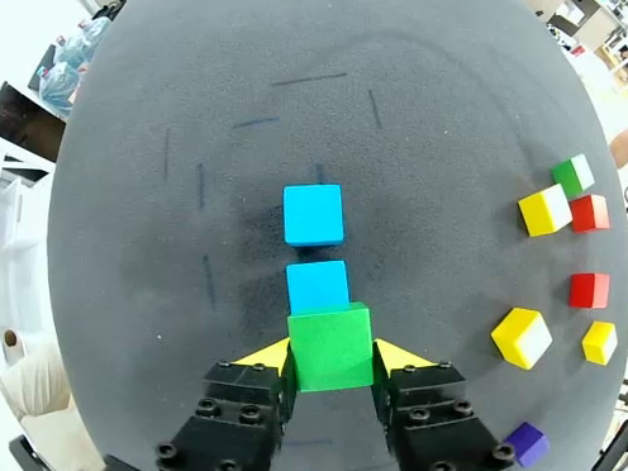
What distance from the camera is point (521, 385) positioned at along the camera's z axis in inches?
5.61

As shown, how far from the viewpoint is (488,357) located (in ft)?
0.49

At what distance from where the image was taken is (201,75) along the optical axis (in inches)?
7.51

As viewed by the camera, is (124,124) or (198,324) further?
(124,124)

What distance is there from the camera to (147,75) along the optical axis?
0.20 m

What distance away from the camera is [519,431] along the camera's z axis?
132 mm

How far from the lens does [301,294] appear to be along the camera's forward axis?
5.21 inches

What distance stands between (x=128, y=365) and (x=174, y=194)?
0.14 m

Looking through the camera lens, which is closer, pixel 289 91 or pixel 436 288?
pixel 436 288

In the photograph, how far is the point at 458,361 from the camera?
0.15 meters

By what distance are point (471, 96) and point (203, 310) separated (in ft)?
0.88

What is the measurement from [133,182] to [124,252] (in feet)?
0.18

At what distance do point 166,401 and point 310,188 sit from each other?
0.630 feet

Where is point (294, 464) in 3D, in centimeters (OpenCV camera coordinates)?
(-1.9, 17.0, 14.5)

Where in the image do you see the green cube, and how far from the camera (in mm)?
[331,346], 91 mm

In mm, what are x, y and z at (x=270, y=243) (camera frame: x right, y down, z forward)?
(-28, 5, 167)

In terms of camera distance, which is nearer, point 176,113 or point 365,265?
point 365,265

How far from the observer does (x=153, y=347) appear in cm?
16.1
